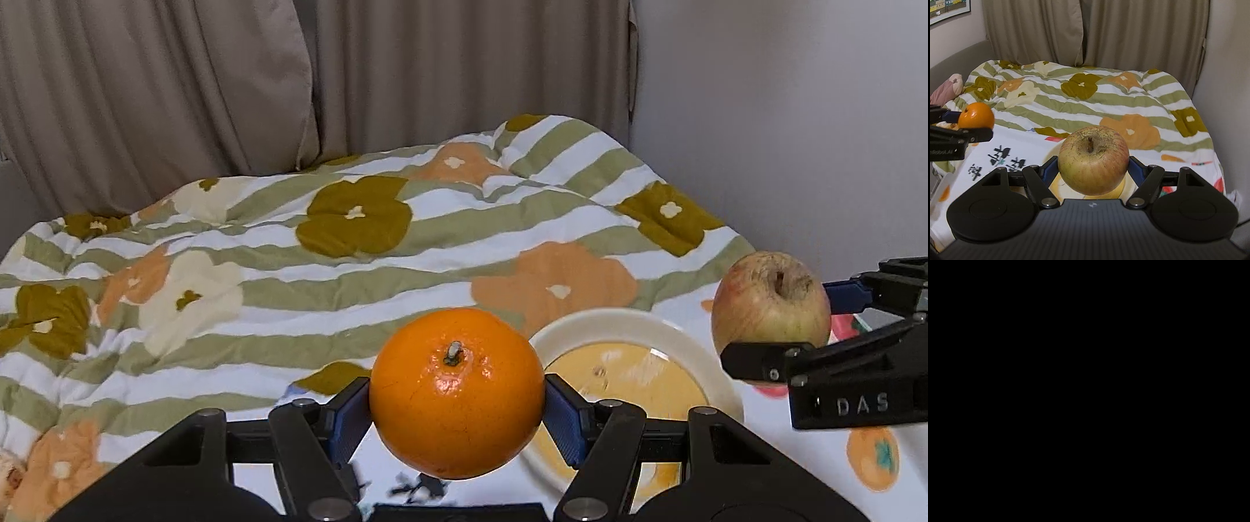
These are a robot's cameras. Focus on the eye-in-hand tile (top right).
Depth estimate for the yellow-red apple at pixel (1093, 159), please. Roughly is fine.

Around 11 centimeters

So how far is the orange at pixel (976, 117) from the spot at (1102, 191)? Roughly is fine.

Around 17 centimeters

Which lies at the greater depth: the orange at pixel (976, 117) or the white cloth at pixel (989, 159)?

The white cloth

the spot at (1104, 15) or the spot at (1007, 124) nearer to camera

The spot at (1007, 124)

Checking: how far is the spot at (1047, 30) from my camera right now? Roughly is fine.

Around 110 centimeters

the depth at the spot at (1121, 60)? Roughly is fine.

Around 119 centimeters

